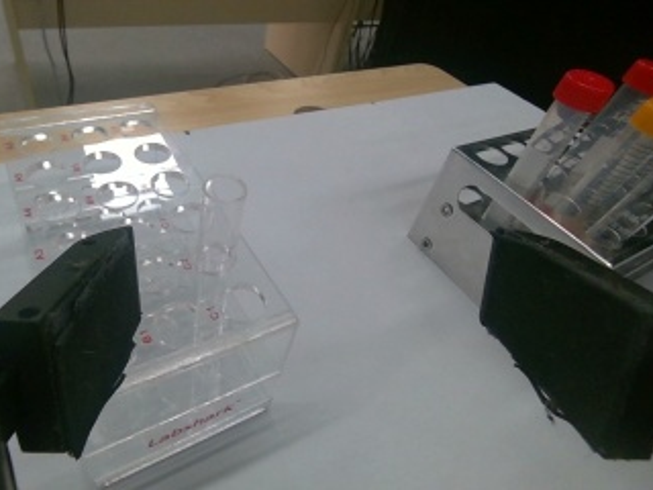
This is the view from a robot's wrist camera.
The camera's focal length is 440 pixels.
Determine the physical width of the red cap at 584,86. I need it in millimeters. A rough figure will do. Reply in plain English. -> About 21 millimetres across.
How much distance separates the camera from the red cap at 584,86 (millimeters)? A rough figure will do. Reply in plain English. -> 196 millimetres from the camera.
